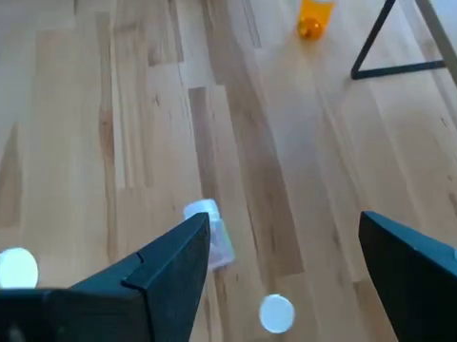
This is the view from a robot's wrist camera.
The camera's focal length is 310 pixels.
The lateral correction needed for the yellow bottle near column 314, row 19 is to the right.
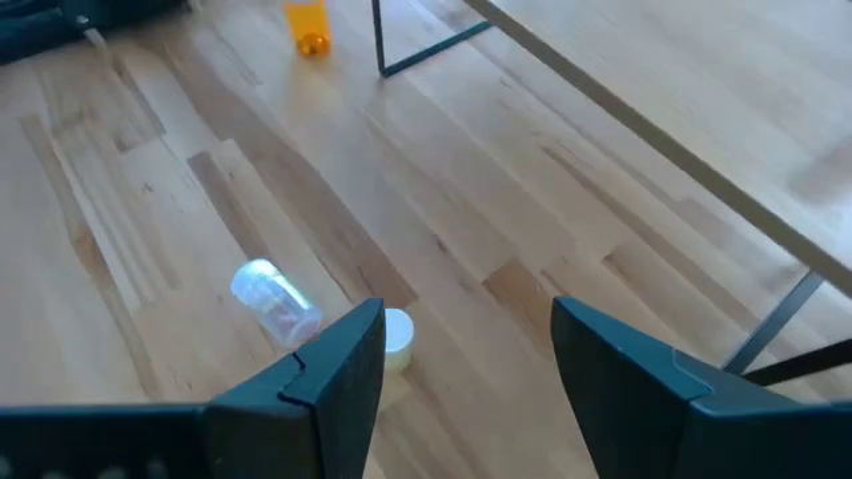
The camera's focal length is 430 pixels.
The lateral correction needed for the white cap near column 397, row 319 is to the left.
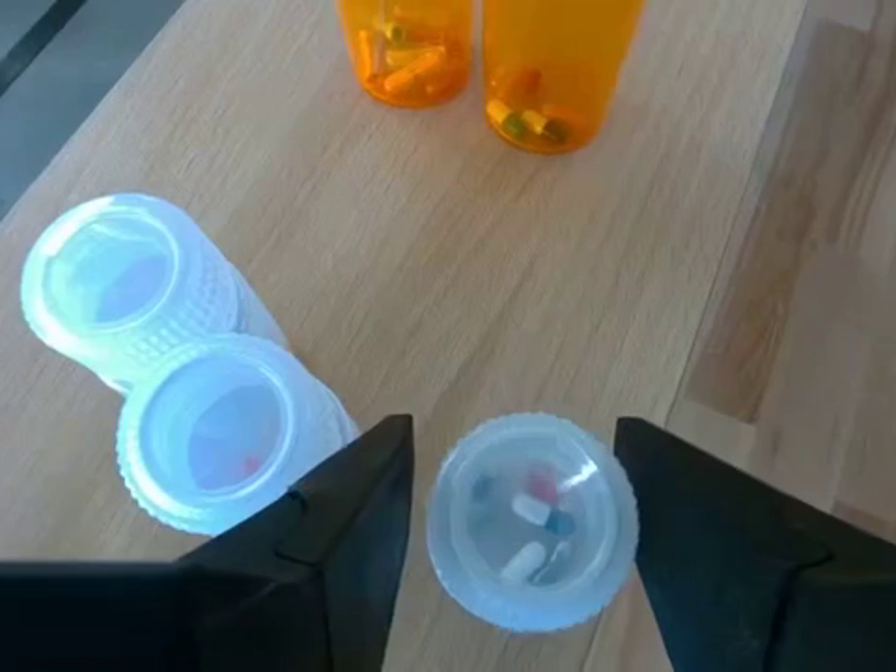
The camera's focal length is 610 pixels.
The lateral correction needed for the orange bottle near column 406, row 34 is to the left.
